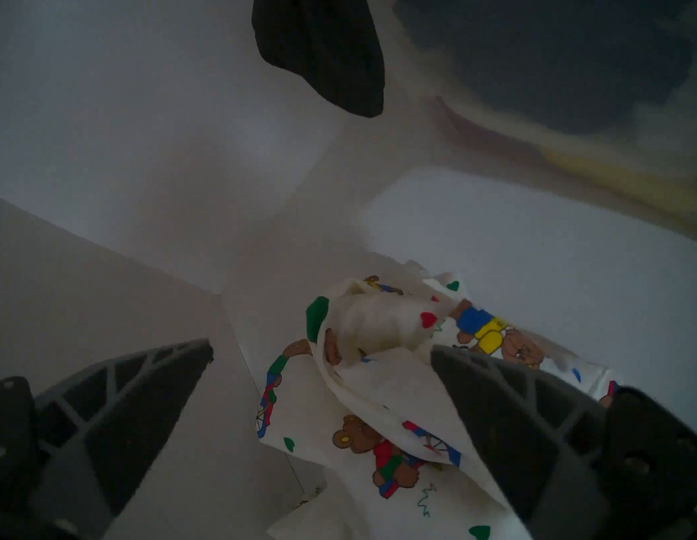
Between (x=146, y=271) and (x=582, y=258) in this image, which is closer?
(x=582, y=258)

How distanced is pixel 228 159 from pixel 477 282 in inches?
13.57

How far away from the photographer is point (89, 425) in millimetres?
55

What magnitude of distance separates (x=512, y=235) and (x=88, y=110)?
44.7cm

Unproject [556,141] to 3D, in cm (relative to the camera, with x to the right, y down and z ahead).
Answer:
(15.1, -9.1, 22.0)

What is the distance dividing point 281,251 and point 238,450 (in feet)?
0.867

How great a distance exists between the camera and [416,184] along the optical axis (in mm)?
350

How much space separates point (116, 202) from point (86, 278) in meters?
0.106

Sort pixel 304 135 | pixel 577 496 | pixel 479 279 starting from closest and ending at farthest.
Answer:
pixel 577 496 → pixel 479 279 → pixel 304 135

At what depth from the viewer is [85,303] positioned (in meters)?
0.280

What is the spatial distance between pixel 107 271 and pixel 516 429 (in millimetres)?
423

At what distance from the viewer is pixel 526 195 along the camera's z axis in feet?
0.879

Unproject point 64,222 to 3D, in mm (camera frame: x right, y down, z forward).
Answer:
(-341, -55, 329)

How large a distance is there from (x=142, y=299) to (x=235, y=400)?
163 millimetres

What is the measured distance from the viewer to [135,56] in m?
0.295

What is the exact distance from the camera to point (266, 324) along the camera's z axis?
414 mm

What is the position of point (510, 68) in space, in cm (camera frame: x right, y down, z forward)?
(11.2, -13.5, 20.2)

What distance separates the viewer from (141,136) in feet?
1.118

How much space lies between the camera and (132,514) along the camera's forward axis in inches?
6.52

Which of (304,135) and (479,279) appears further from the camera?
(304,135)

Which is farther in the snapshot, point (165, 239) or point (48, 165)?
point (165, 239)

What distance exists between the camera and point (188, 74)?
0.337 m

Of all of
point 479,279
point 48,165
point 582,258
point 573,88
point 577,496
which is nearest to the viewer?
point 577,496
